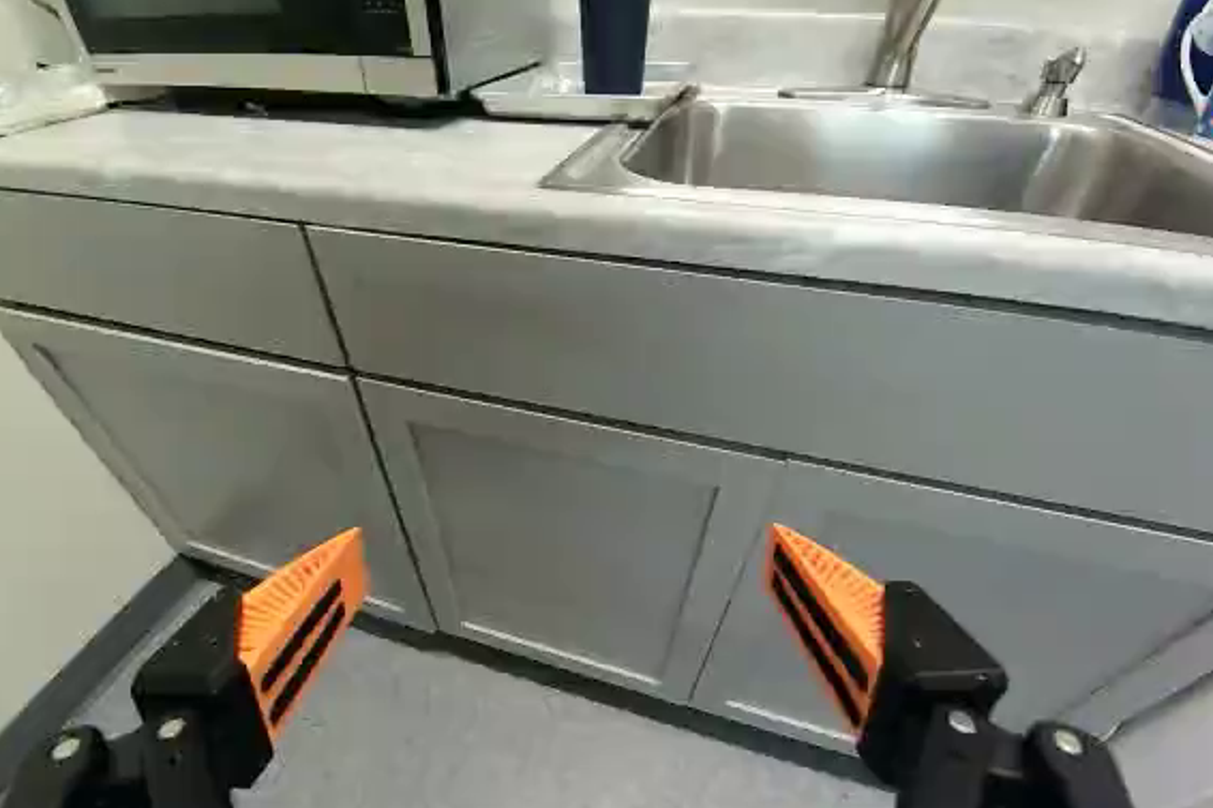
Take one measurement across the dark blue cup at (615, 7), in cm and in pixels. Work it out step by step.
Actual span ≈ 7.2 cm
Edge pixels: (581, 7), (648, 7)
Apparent span = 648 − 581 = 67 px
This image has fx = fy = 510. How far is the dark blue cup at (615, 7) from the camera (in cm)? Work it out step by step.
Distance = focal length × actual span ÷ apparent span = 510 × 7.2 ÷ 67 = 54.8 cm
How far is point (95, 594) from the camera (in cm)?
88.4
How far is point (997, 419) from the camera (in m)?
0.374
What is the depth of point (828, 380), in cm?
39.7
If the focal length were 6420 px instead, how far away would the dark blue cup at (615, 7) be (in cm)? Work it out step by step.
Distance = focal length × actual span ÷ apparent span = 6420 × 7.2 ÷ 67 = 689.9 cm
